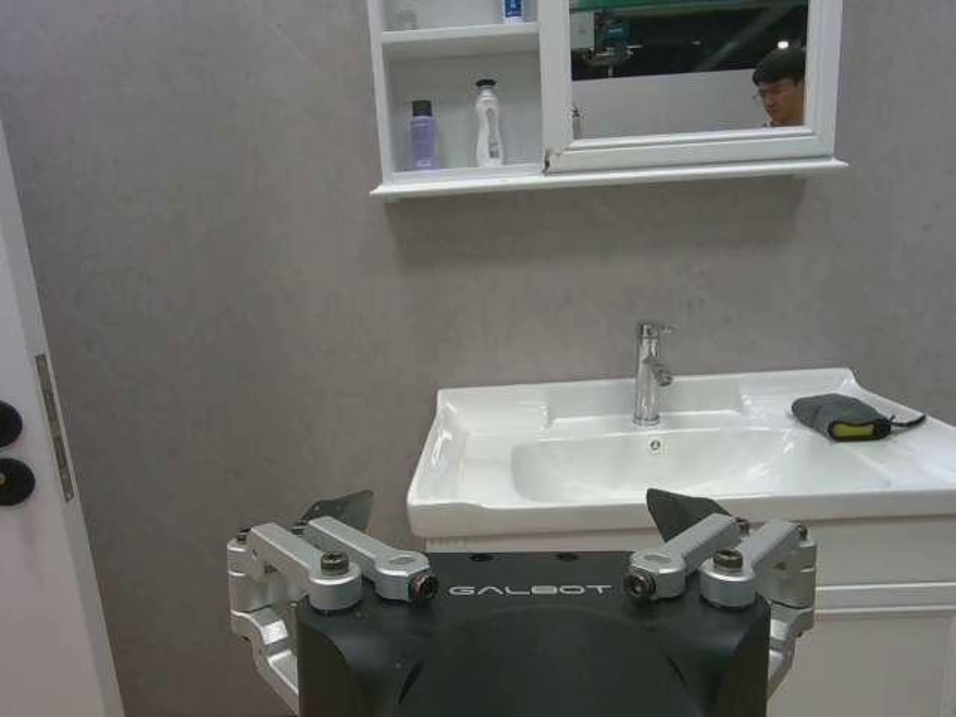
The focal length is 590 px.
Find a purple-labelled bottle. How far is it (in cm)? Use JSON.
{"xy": [423, 120], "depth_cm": 101.5}
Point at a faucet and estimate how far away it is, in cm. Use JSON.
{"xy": [652, 377], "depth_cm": 108.1}
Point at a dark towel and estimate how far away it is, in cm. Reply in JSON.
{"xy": [838, 417], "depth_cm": 96.7}
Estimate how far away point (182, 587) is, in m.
1.30
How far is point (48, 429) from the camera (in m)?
0.63
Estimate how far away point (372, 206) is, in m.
1.11
